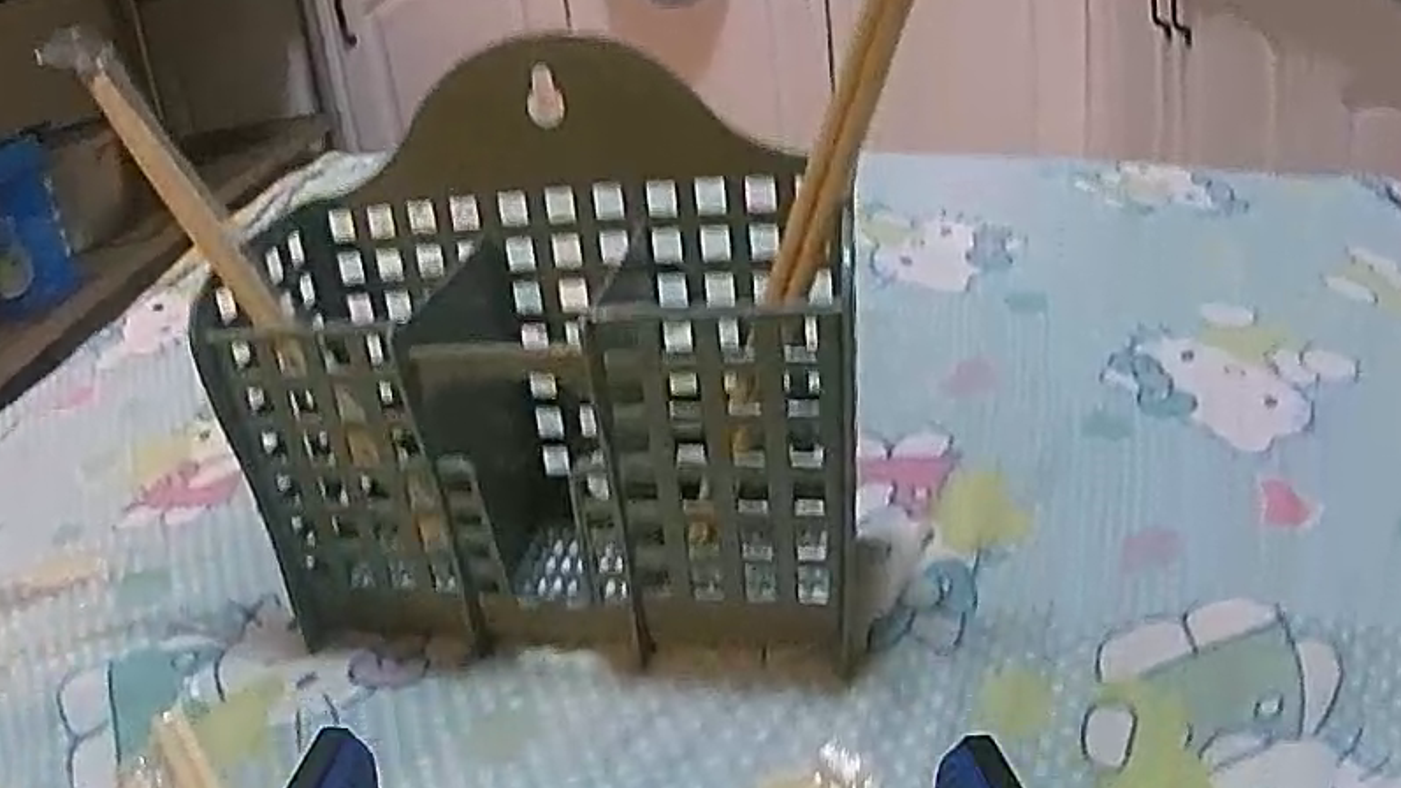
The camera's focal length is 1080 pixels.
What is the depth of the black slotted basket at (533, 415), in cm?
31.1
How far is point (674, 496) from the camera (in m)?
0.275
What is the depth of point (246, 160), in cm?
150.1
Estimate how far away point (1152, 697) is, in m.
0.258
